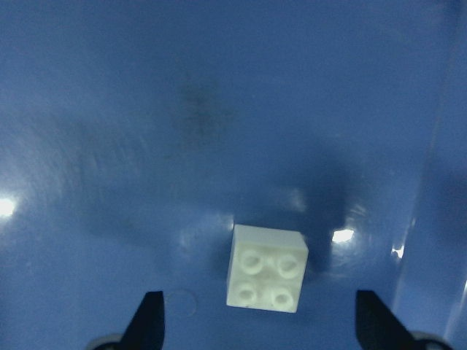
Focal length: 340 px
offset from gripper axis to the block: 0.1 in right; 0.7 in up
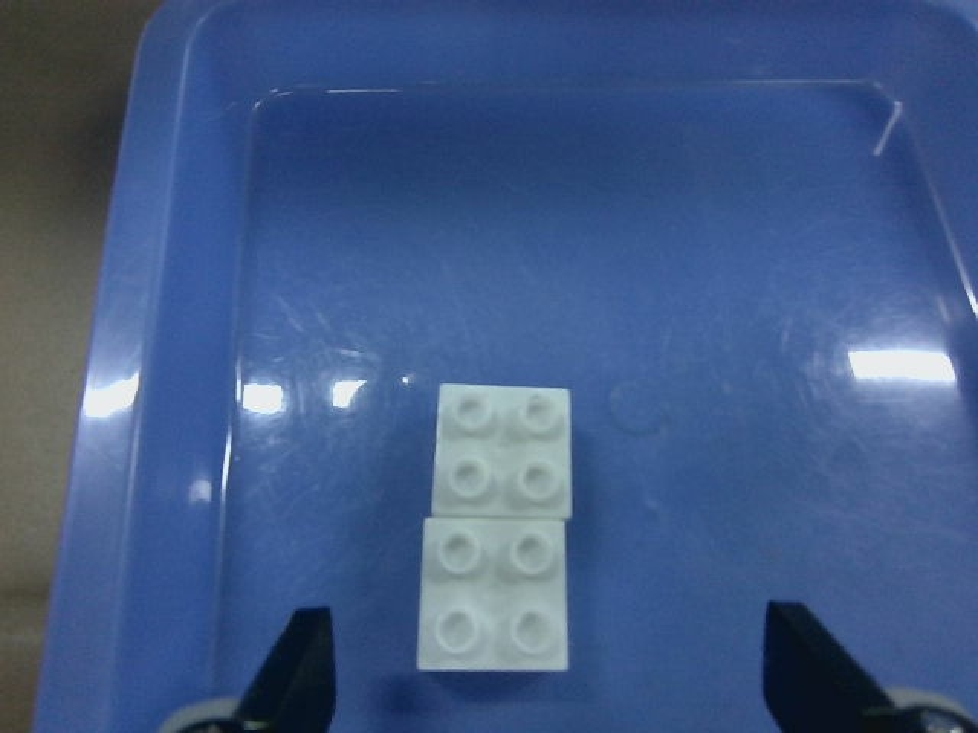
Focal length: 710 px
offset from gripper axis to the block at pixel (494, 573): 0.5 in left; 0.6 in up
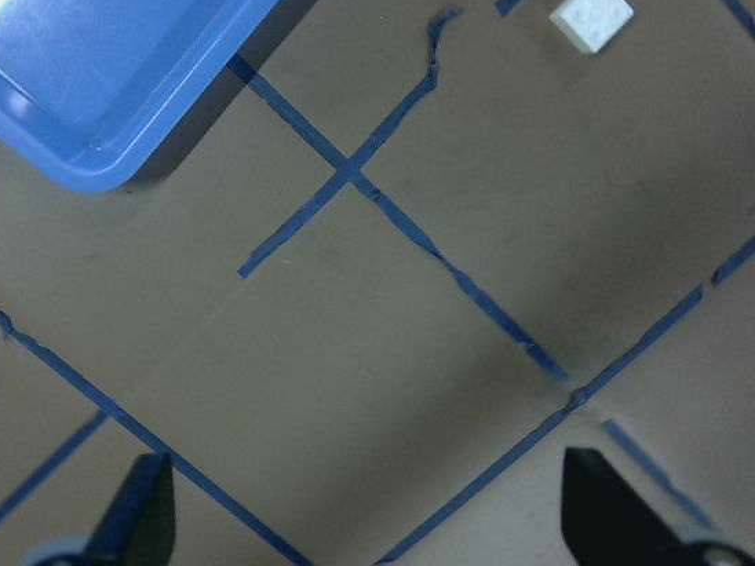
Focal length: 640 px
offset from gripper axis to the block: 6.0 in right; 6.7 in up
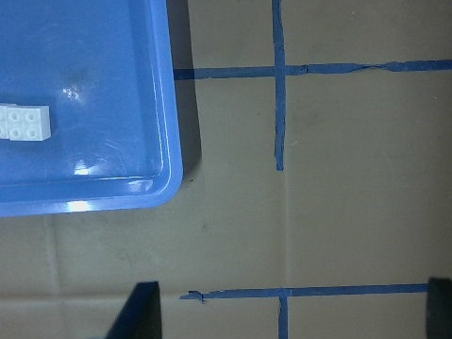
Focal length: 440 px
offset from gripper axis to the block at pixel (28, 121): 9.2 in left; 1.7 in up
